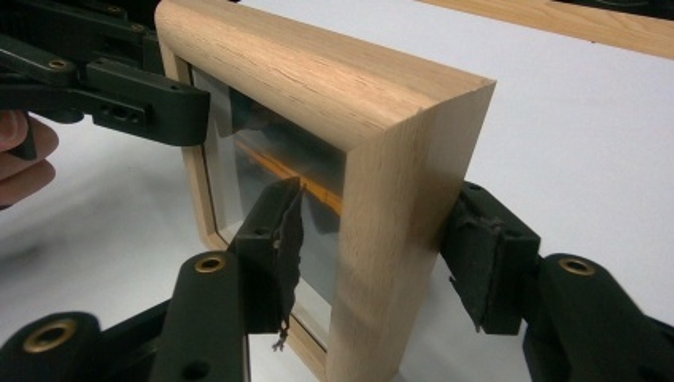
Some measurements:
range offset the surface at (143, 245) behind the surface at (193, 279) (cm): 14.5
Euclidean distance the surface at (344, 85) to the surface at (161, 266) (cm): 17.8
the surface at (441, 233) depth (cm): 8.6
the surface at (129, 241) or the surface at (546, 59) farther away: surface at (546, 59)
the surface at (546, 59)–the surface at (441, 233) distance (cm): 24.1
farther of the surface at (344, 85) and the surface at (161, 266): surface at (161, 266)
